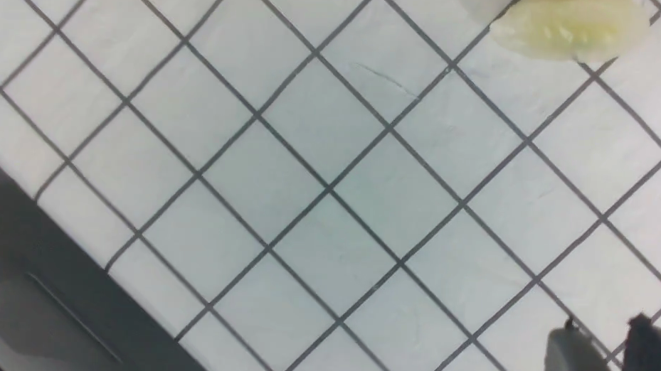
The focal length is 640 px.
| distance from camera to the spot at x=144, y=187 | 31.4 centimeters |
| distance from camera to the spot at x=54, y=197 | 31.9 centimeters |
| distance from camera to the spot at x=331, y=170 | 30.3 centimeters |
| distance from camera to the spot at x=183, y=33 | 31.2 centimeters |
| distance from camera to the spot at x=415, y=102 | 29.8 centimeters |
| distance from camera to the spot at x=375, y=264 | 30.0 centimeters |
